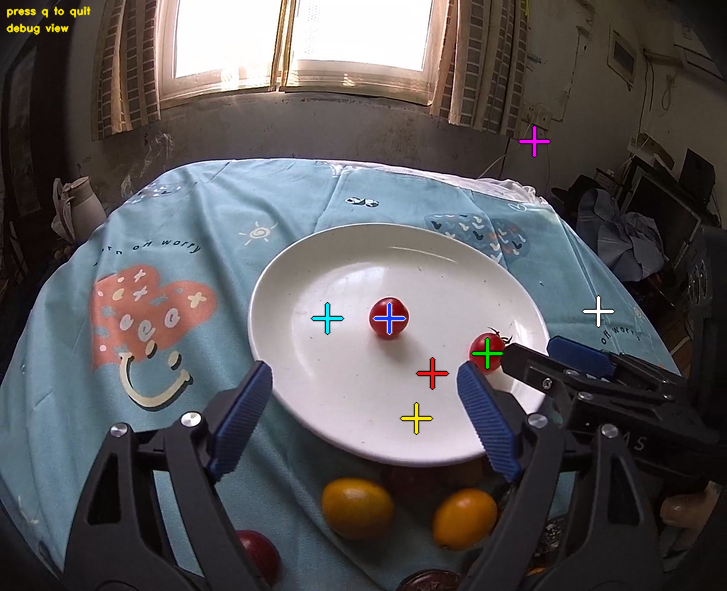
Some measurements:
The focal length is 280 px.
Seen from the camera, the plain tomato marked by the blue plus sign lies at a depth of 21 centimetres.
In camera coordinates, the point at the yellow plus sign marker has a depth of 18 centimetres.
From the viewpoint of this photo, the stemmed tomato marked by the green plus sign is 19 centimetres away.
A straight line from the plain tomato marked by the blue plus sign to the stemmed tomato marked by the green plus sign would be 8 centimetres long.
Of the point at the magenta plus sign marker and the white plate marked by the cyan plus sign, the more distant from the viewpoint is the point at the magenta plus sign marker.
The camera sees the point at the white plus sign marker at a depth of 27 centimetres.
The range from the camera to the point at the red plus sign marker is 21 centimetres.
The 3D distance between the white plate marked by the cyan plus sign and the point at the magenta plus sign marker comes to 123 centimetres.
